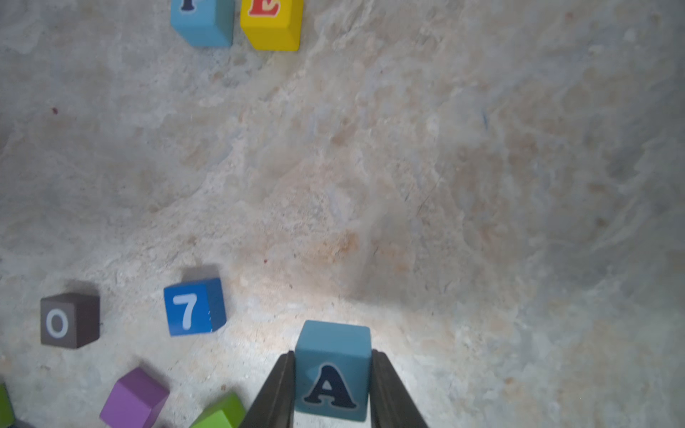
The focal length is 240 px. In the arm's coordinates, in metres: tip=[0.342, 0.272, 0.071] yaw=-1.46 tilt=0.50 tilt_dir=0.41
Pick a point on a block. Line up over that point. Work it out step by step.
Block: at (334, 373)
Going straight down, the gripper lands at: (334, 362)
Error right in the image ~ 0.002 m
Error up in the image ~ 0.002 m
Image right, in the arm's axes = (cos(yaw), sin(yaw)) = (cos(-1.46), sin(-1.46)) = (0.111, -0.994)
Image up, in the arm's axes = (-sin(yaw), cos(yaw)) = (0.994, 0.111)
Move = error right * image right + error up * image up = 0.002 * (0.111, -0.994) + 0.002 * (0.994, 0.111) = (0.002, -0.002) m
Target = tip + move = (0.342, 0.272) + (0.002, -0.002) = (0.344, 0.270) m
Length of the move = sqrt(0.002**2 + (-0.002)**2) = 0.003 m
Lined up before the move (within 0.02 m)? 0.003 < 0.02, so yes
